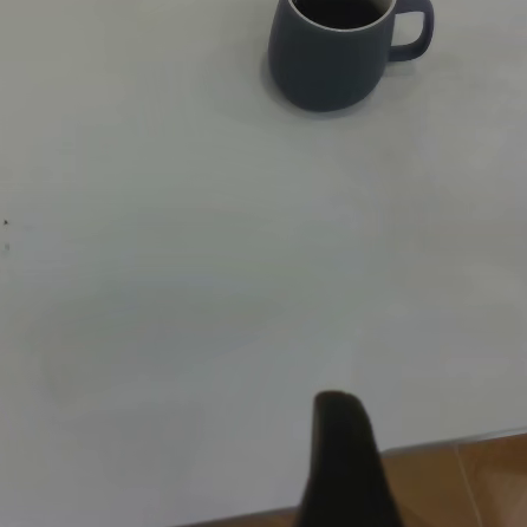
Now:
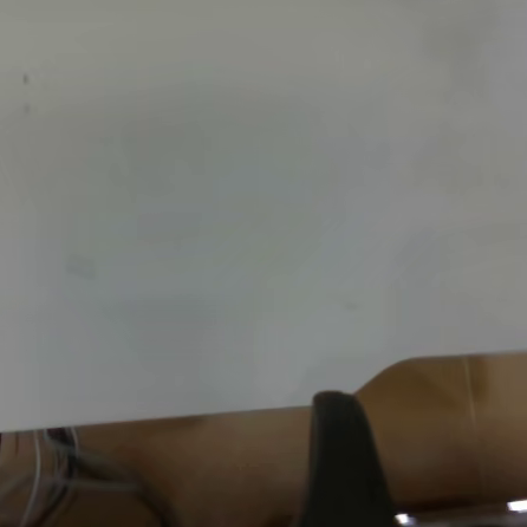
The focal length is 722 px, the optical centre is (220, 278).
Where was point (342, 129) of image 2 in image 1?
[298, 242]
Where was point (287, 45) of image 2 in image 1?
[242, 176]
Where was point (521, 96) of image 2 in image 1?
[457, 202]
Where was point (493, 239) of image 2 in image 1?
[451, 329]
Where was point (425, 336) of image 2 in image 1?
[400, 425]
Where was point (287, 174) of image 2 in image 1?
[252, 284]
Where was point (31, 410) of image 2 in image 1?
out of view
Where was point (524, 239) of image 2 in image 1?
[480, 327]
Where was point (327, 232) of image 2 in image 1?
[294, 334]
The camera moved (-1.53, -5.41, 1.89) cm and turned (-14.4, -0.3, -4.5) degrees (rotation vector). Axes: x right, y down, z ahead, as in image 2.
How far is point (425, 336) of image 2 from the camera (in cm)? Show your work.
In image 1: (400, 425)
Lens distortion: small
Without the rotation = (400, 425) rotated by (14.4, 0.3, 4.5) degrees = (395, 255)
Disparity in y = 255 - 336 = -81 px
Pixels from centre = 255 - 278 = -23 px
Depth = (focal length × move down - pixels from centre × move ahead) / disparity = (722 × (-5.41) - (-23) × 1.89) / (-81) = (-3906.02 - (-43.47)) / (-81) = -3862.55 / (-81) = 47.7 cm
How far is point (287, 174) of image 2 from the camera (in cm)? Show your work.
In image 1: (252, 284)
Lens distortion: small
Without the rotation = (252, 284) rotated by (14.4, 0.3, 4.5) degrees = (264, 102)
Disparity in y = 102 - 174 = -72 px
Pixels from centre = 102 - 278 = -176 px
Depth = (focal length × move down - pixels from centre × move ahead) / disparity = (722 × (-5.41) - (-176) × 1.89) / (-72) = (-3906.02 - (-332.64)) / (-72) = -3573.38 / (-72) = 49.6 cm
